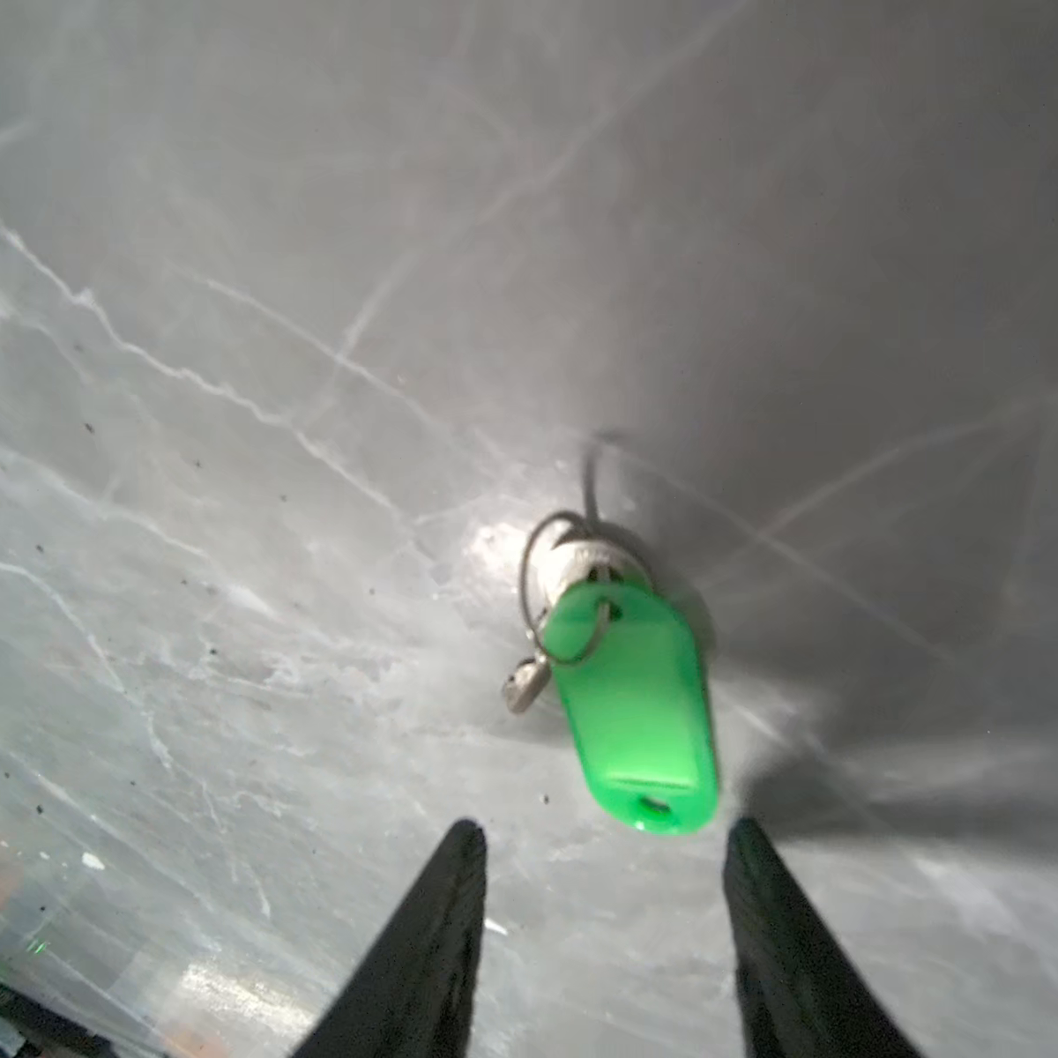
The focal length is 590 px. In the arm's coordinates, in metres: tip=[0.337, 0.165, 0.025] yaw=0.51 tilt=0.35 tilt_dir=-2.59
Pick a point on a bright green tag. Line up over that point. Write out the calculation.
Bright green tag: at (637, 715)
Going straight down, the gripper lands at: (606, 815)
Error right in the image ≈ 0.005 m
Error up in the image ≈ 0.023 m
Image right, in the arm's axes = (cos(yaw), sin(yaw)) = (cos(0.51), sin(0.51)) = (0.873, 0.488)
Image up, in the arm's axes = (-sin(yaw), cos(yaw)) = (-0.488, 0.873)
Move = error right × image right + error up × image up = 0.005 × (0.873, 0.488) + 0.023 × (-0.488, 0.873) = (-0.007, 0.023) m
New position = tip + move = (0.337, 0.165) + (-0.007, 0.023) = (0.330, 0.188) m
Length of the move = √((-0.007)² + 0.023²) = 0.024 m
Lined up before the move (within 0.02 m)? 0.024 ≥ 0.02, so no
